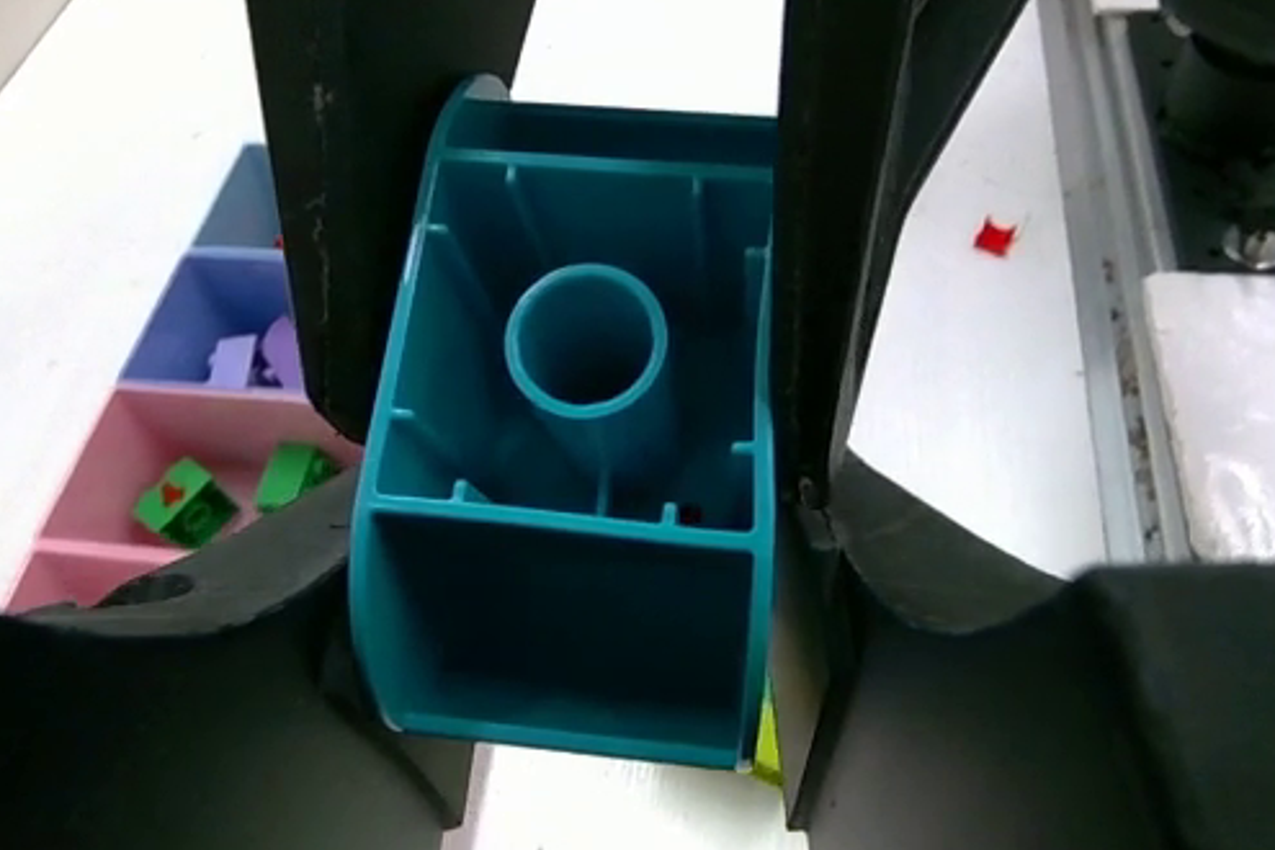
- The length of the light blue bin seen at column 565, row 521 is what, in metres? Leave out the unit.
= 0.058
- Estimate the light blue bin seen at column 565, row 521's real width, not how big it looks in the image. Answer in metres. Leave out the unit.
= 0.033
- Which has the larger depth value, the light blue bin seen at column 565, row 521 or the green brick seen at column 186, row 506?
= green brick
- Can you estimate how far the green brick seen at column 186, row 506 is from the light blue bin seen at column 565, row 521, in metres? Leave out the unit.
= 0.422
